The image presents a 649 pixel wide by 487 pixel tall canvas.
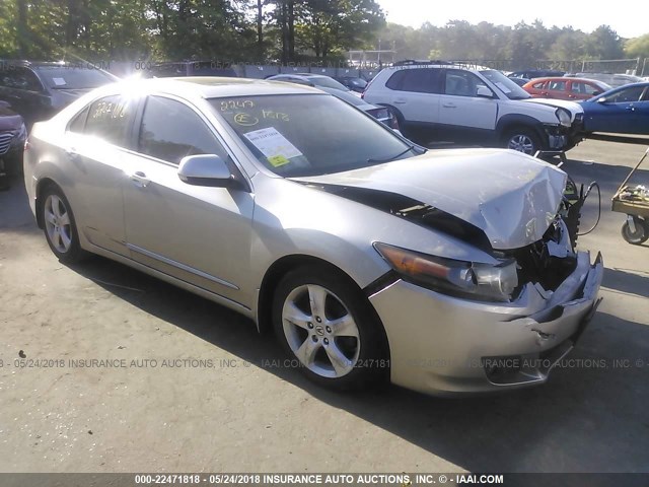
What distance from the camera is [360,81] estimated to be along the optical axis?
2484 cm

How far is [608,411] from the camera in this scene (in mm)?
2994

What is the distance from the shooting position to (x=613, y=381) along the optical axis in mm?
3262

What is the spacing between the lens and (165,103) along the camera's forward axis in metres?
3.95

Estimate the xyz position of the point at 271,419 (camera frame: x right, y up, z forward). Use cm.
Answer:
(-27, -90, 294)

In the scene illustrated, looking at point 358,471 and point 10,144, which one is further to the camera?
point 10,144

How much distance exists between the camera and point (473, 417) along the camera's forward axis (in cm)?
295

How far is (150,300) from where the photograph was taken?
4.30m

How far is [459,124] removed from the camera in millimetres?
10898

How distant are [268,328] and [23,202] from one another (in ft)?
18.1

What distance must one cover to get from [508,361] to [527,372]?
15 centimetres

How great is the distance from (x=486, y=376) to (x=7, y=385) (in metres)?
2.61

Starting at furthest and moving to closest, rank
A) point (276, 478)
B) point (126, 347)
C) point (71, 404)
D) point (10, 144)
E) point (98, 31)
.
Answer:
point (98, 31) > point (10, 144) > point (126, 347) > point (71, 404) > point (276, 478)

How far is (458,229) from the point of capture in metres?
2.82

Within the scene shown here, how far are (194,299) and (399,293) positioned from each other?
6.98ft

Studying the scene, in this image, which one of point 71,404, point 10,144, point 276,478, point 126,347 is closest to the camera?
point 276,478

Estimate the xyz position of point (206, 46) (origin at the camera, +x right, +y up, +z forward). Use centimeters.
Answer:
(-695, 1160, 3381)

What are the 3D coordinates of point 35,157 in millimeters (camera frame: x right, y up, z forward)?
(-2479, 736, 4938)

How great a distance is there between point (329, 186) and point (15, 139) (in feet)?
23.2

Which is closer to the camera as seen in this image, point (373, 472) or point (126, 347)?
point (373, 472)

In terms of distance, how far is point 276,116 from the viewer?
3.79 m

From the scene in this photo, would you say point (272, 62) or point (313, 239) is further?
point (272, 62)

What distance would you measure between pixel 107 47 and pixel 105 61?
106 cm
